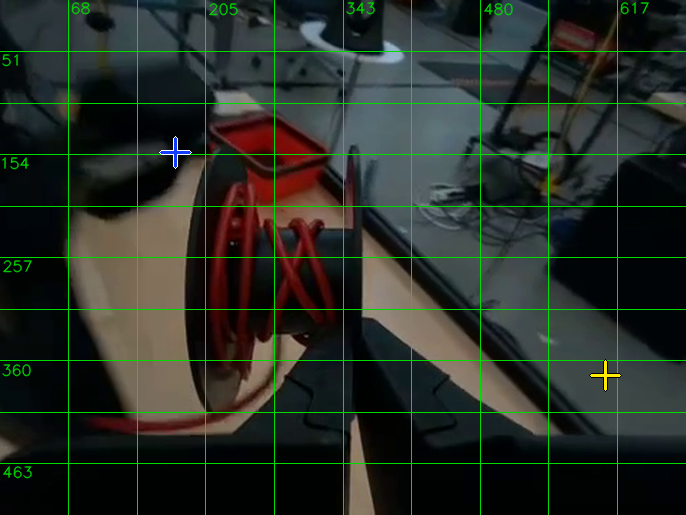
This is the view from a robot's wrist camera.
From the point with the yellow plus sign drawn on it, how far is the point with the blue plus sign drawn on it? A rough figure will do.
75 inches
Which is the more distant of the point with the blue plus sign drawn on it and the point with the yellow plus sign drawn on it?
The point with the yellow plus sign drawn on it
